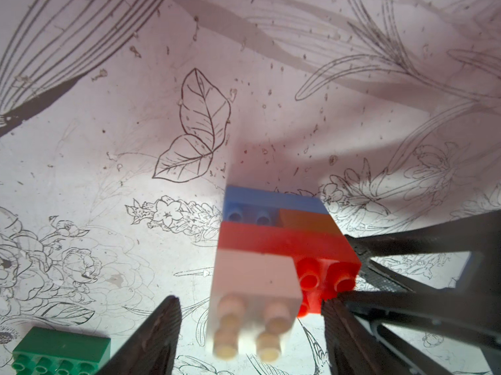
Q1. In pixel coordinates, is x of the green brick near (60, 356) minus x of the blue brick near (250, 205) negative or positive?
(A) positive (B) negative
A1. B

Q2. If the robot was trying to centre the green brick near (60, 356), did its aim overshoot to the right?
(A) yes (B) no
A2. A

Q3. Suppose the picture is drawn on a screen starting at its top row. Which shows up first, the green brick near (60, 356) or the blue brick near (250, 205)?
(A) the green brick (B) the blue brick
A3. B

